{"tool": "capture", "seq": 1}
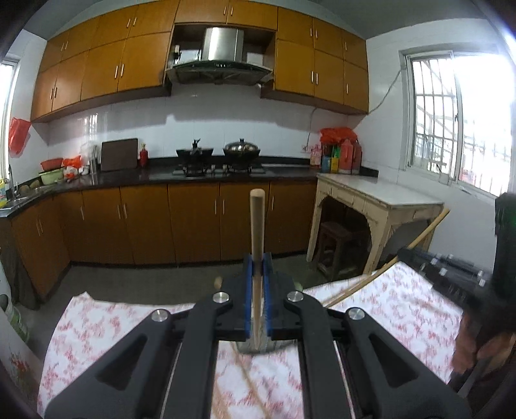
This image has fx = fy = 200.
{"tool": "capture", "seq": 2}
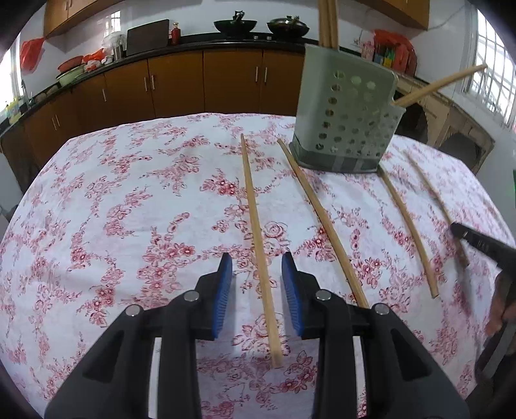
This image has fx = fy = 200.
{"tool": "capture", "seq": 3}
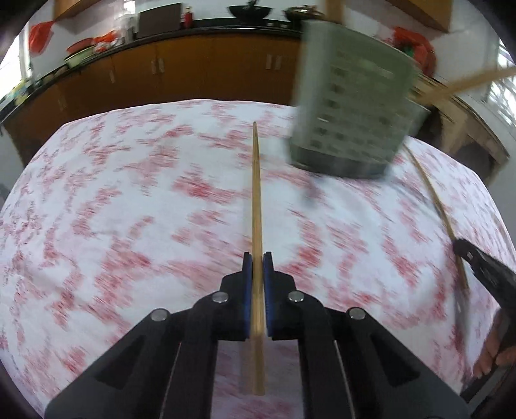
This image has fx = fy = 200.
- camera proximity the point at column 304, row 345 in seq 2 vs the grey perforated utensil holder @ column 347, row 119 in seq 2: The point at column 304, row 345 in seq 2.
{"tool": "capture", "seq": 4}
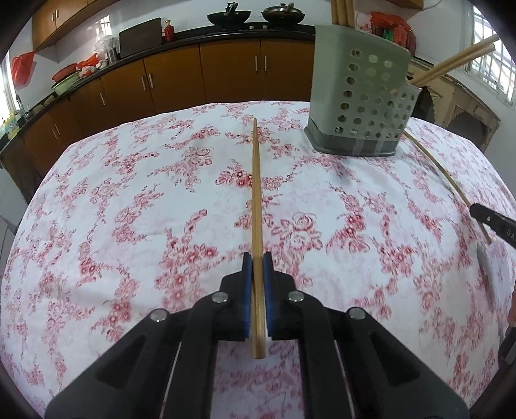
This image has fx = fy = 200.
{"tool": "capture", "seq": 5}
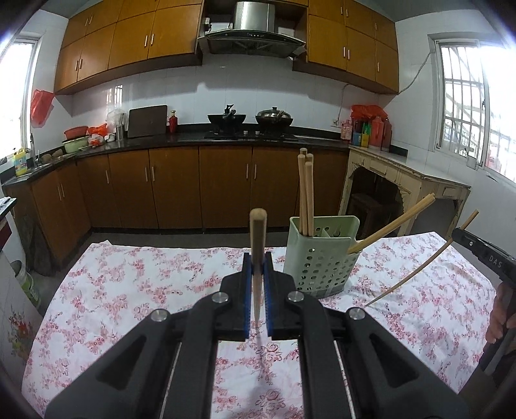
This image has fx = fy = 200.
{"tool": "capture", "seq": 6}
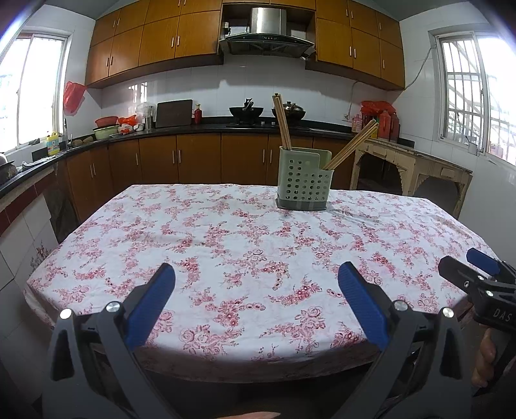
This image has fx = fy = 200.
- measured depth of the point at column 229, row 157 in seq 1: 1.6 m.
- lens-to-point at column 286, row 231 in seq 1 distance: 1.7 m.
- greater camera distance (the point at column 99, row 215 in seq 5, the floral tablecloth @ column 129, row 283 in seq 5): The point at column 99, row 215 in seq 5.
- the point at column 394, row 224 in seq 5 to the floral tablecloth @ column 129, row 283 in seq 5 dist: 0.5 m.
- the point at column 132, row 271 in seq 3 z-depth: 0.1 m.
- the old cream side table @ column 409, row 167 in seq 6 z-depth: 0.9 m.
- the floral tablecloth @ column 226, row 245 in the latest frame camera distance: 0.3 m.
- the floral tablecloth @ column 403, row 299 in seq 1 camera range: 0.5 m.
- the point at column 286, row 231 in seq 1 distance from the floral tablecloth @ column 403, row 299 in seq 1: 1.3 m.
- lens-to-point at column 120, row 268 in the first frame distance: 1.4 m.
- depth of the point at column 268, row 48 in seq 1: 1.5 m.
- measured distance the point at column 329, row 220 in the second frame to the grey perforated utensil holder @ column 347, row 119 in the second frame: 0.1 m.
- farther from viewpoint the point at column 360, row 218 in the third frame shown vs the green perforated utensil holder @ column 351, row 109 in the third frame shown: The point at column 360, row 218 in the third frame shown.
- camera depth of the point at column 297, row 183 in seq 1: 1.6 m.
